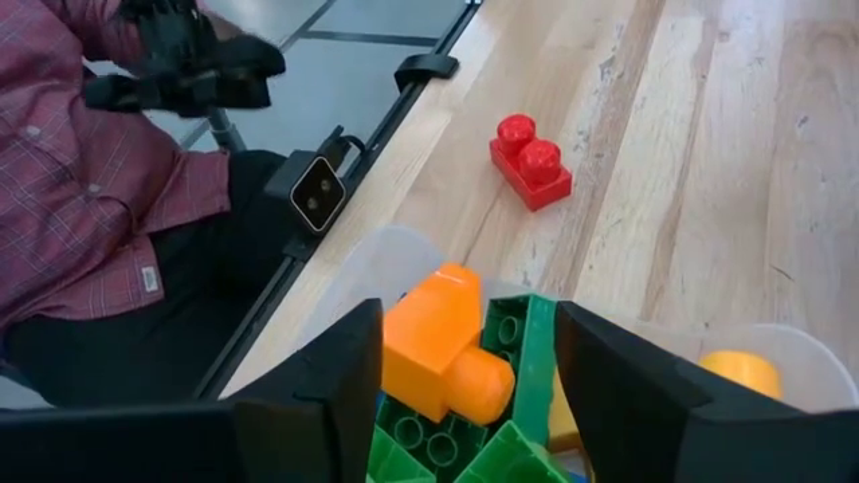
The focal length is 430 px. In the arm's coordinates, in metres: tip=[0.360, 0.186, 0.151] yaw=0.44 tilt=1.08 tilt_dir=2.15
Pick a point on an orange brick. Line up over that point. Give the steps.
Orange brick: at (443, 357)
Going straight down, the gripper lands at: (505, 416)
Gap right in the picture ≈ -0.020 m
Gap up in the picture ≈ 0.018 m
Picture right, in the arm's axes = (cos(yaw), sin(yaw)) = (cos(0.44), sin(0.44)) = (0.905, 0.426)
Picture up, in the arm's axes = (-sin(yaw), cos(yaw)) = (-0.426, 0.905)
Move = gap right · picture right + gap up · picture up = -0.020 · (0.905, 0.426) + 0.018 · (-0.426, 0.905) = (-0.026, 0.008) m
Goal = tip + move = (0.360, 0.186) + (-0.026, 0.008) = (0.334, 0.194) m
Distance to move = √((-0.026)² + 0.008²) = 0.027 m
Lined up before moving (within 0.02 m)? 0.027 ≥ 0.02, so no
